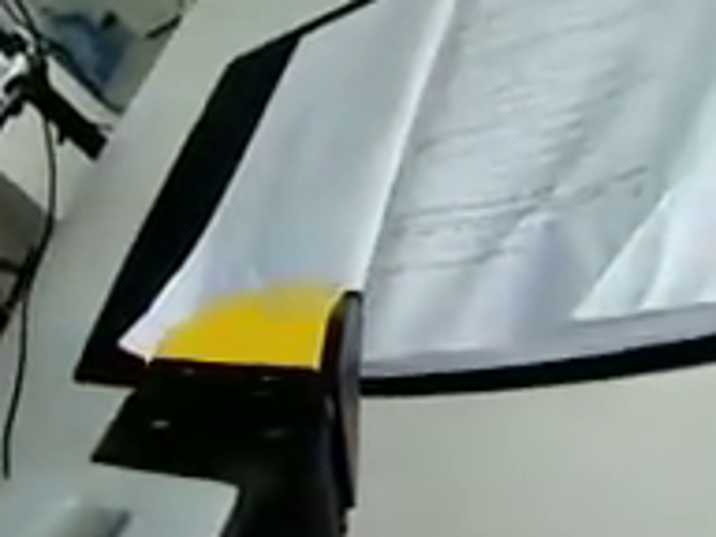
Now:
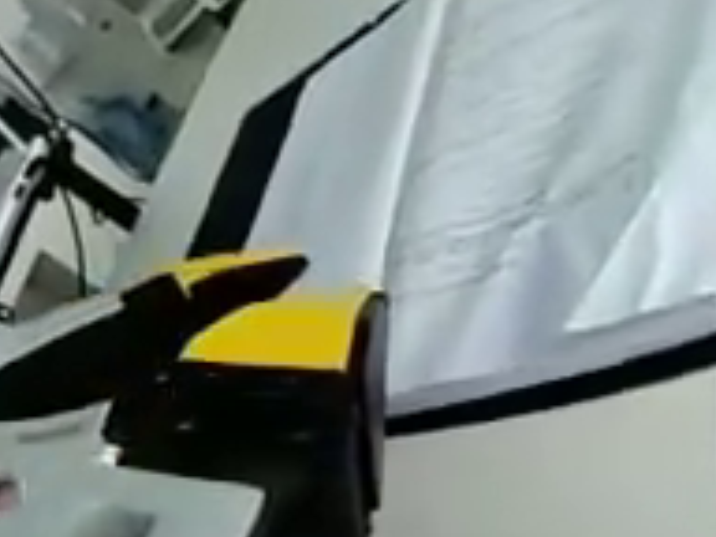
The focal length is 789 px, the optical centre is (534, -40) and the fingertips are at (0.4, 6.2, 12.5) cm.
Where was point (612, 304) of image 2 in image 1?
[617, 300]
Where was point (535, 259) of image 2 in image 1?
[540, 248]
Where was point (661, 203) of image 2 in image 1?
[670, 213]
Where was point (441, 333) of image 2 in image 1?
[440, 306]
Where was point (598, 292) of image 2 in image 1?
[604, 287]
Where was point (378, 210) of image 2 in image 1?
[376, 181]
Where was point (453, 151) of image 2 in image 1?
[460, 135]
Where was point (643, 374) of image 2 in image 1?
[646, 363]
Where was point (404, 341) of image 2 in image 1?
[400, 310]
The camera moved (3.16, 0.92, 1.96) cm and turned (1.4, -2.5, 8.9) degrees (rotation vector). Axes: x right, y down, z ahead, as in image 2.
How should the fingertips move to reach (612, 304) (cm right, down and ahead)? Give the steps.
Match in image 1: (617, 300)
Lens distortion: noticeable, but triangulation still works here
With the camera's turn undone = (617, 300) rotated by (-1.4, 2.5, -8.9) degrees = (707, 306)
Parallax in x = 707 - 612 = 95 px
Pixels from centre = 707 - 534 = 173 px
Depth = (focal length · move right - pixels from centre · move ahead) / parallax = (789 · 3.16 - 173 · 1.96) / 95 = (2493.24 - 339.08) / 95 = 2154.16 / 95 = 22.7 cm
Right of the camera ≈ 2.4 cm
Down from the camera ≈ 10.6 cm
From the fingertips = (right, down, depth) - fingertips = (2.4, 10.6, 22.7) - (0.4, 6.2, 12.5) = (2.0, 4.4, 10.2) cm
Between the fingers? no
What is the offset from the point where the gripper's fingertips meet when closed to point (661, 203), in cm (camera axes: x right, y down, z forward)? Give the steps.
Match in image 1: (670, 213)
Lens distortion: small
With the camera's turn undone = (670, 213) rotated by (-1.4, 2.5, -8.9) degrees = (747, 210)
Parallax in x = 747 - 661 = 86 px
Pixels from centre = 747 - 534 = 213 px
Depth = (focal length · move right - pixels from centre · move ahead) / parallax = (789 · 3.16 - 213 · 1.96) / 86 = (2493.24 - 417.48) / 86 = 2075.76 / 86 = 24.1 cm
Right of the camera ≈ 4.1 cm
Down from the camera ≈ 7.7 cm
From the fingertips = (right, down, depth) - fingertips = (4.1, 7.7, 24.1) - (0.4, 6.2, 12.5) = (3.7, 1.5, 11.6) cm
Between the fingers? no
